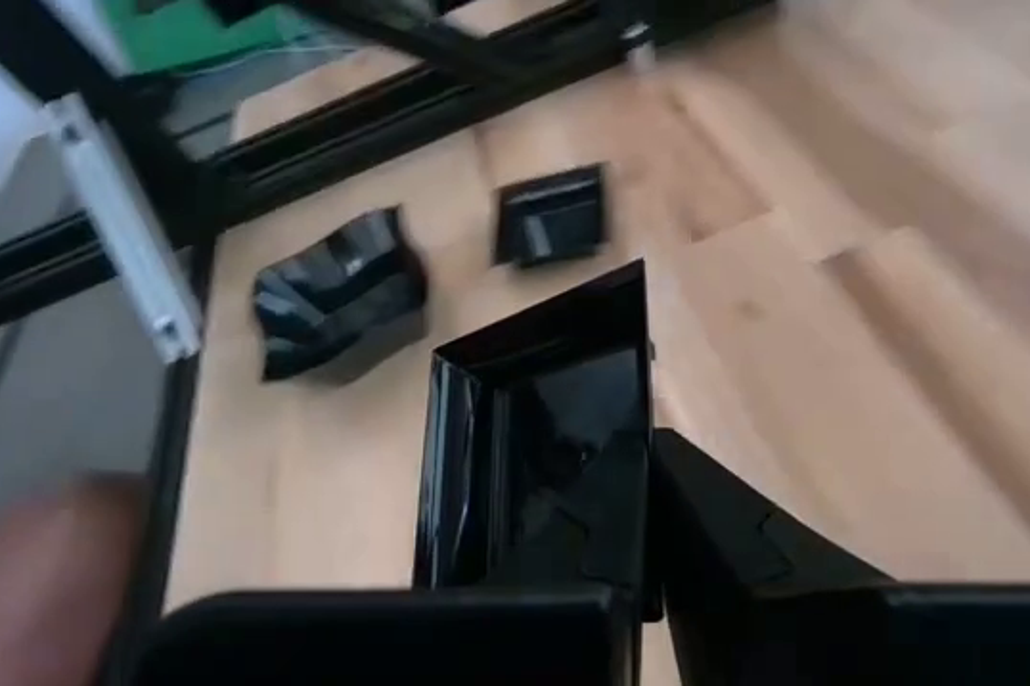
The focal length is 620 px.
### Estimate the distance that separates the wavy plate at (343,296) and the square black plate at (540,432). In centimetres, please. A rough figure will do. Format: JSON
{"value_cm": 21}

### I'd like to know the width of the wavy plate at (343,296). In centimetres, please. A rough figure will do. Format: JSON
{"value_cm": 8}

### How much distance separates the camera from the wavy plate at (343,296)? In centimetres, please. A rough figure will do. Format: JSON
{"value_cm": 30}

